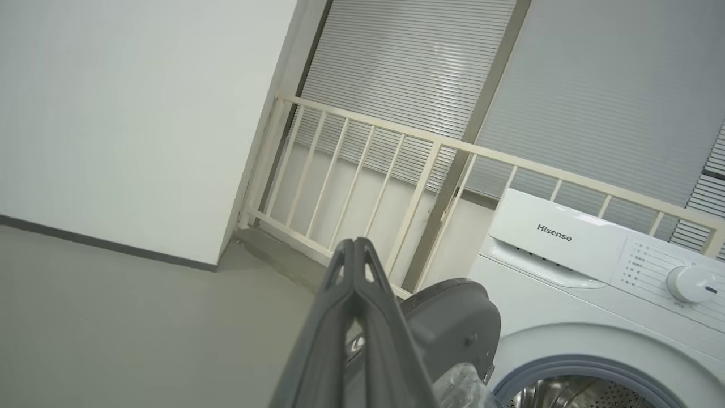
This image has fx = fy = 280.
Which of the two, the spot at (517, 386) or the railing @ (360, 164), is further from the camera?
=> The railing @ (360, 164)
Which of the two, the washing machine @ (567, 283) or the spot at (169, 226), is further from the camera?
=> The spot at (169, 226)
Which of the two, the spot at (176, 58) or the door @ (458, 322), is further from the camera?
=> The spot at (176, 58)
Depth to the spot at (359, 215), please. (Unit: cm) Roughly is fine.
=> Roughly 137 cm
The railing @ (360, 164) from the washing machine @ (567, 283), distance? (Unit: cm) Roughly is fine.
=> Roughly 101 cm
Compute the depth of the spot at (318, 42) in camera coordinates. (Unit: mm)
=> Roughly 1526 mm
